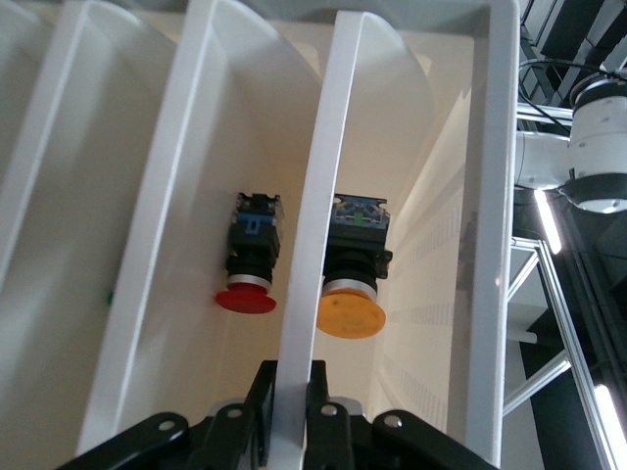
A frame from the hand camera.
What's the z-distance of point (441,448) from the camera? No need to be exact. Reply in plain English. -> In camera coordinates, point (441,448) has a depth of 10 cm.
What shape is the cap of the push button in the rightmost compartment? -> The cap is round, like a disc.
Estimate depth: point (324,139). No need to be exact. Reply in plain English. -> Point (324,139) lies at roughly 15 cm from the camera.
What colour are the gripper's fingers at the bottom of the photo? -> The gripper's fingers are black.
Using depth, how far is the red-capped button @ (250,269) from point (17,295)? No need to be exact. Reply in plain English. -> The distance of the red-capped button @ (250,269) from point (17,295) is about 12 cm.
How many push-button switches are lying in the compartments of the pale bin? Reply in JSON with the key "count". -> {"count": 2}
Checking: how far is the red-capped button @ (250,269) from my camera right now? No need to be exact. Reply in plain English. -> Along the camera's viewing axis, the red-capped button @ (250,269) is 25 cm out.
